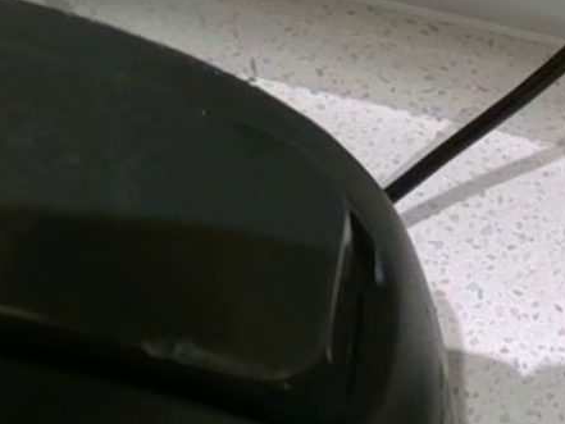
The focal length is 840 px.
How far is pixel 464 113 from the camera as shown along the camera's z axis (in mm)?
356

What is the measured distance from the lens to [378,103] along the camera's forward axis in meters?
0.364

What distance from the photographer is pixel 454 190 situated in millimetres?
343

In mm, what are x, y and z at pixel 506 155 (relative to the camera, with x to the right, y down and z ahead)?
(96, -25, 351)

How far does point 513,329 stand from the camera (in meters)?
0.307

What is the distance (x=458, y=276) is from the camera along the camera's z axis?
32.0 cm

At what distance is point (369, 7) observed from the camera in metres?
0.348

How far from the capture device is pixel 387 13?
34.7cm

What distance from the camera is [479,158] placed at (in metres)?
0.351

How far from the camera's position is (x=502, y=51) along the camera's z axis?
341 mm
